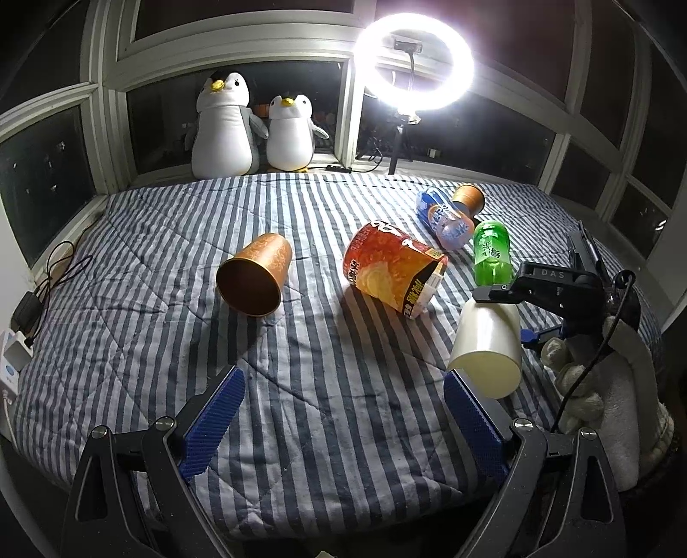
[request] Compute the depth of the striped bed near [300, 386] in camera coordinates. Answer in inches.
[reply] 9.0 in
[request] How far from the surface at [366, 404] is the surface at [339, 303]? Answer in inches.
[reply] 5.0 in
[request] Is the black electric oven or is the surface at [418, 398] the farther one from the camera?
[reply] black electric oven not found
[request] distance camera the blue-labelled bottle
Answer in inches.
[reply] 15.6 in
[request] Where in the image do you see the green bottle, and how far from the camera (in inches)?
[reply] [491, 253], 13.1 in
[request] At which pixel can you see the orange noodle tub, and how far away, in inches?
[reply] [393, 270], 10.3 in
